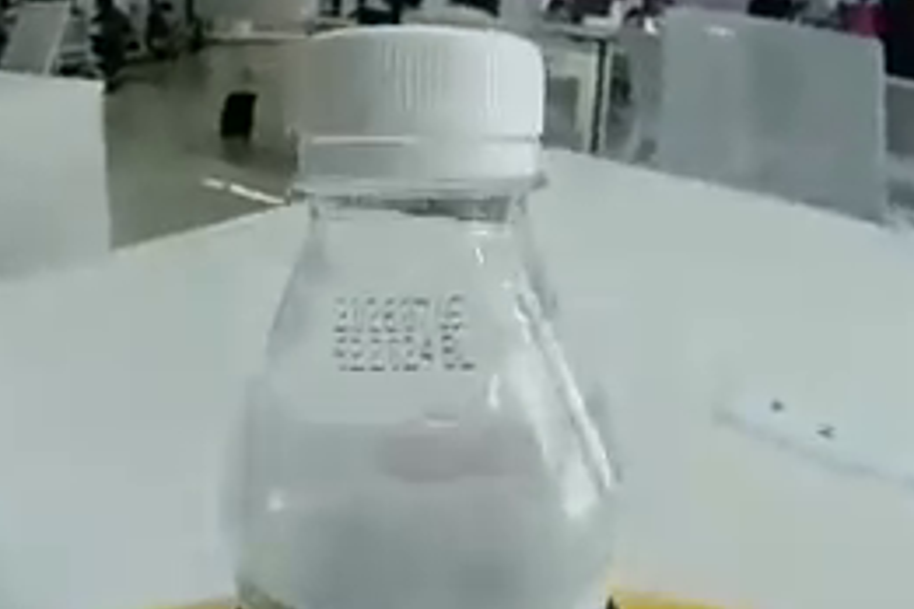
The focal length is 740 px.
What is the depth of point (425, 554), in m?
0.083
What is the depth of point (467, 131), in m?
0.087
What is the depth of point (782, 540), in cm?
27.8
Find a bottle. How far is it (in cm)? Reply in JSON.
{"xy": [421, 446], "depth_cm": 8.4}
